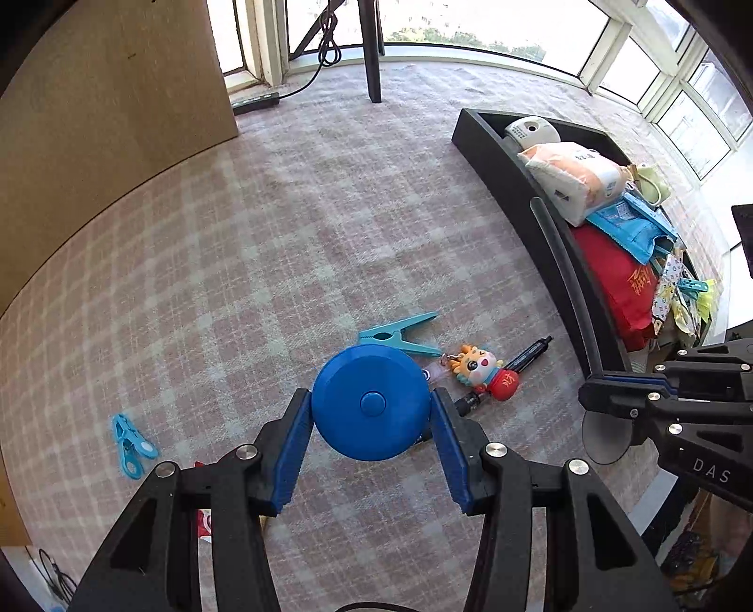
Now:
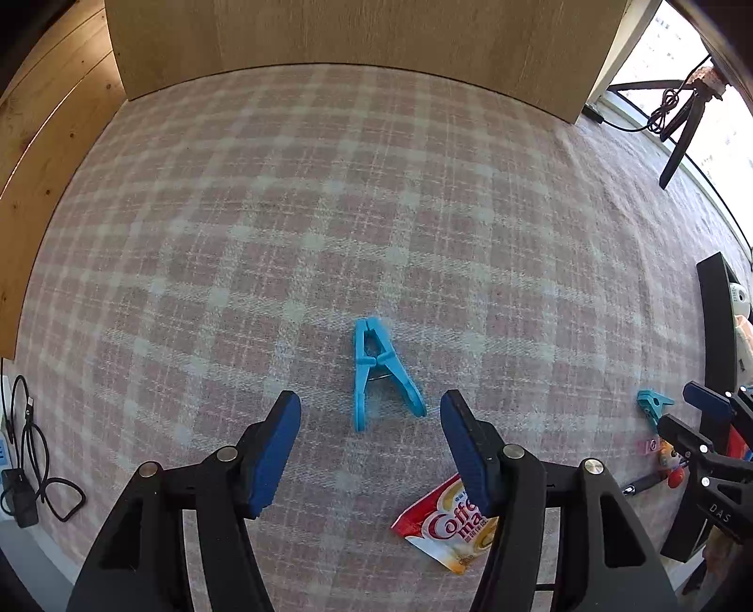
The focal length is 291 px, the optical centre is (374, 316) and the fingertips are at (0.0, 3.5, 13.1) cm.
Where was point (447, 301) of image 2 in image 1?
[146, 380]
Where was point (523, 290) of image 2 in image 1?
[185, 339]
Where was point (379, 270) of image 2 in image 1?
[116, 383]
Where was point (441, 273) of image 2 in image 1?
[139, 364]
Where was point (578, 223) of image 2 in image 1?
[228, 239]
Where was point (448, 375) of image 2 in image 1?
[163, 425]
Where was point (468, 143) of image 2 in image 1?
[141, 247]
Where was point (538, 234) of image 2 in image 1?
[189, 284]
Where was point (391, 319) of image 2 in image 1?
[129, 409]
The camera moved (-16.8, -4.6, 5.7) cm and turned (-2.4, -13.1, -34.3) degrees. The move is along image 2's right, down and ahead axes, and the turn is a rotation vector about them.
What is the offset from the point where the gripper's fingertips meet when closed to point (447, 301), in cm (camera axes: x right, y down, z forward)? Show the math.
Same point in image 1: (146, 380)
Lens distortion: too large to triangulate
Depth ≈ 14.8 cm
Right of the camera = (x - centre x) · depth / focal length = (447 - 374) · 14.8 / 291 = 3.7 cm
Down from the camera = (y - centre y) · depth / focal length = (301 - 316) · 14.8 / 291 = -0.8 cm
From the fingertips = (right, down, depth) - fingertips = (3.7, -0.8, 14.8) - (0.0, 3.5, 13.1) = (3.7, -4.3, 1.7) cm
Between the fingers? no
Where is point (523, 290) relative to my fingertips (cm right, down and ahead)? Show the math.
Same point in image 1: (185, 339)
Lens distortion: too large to triangulate
Depth ≈ 15.2 cm
Right of the camera ≈ 8.6 cm
Down from the camera ≈ -1.5 cm
From the fingertips = (right, down, depth) - fingertips = (8.6, -1.5, 15.2) - (0.0, 3.5, 13.1) = (8.6, -5.0, 2.1) cm
Between the fingers? no
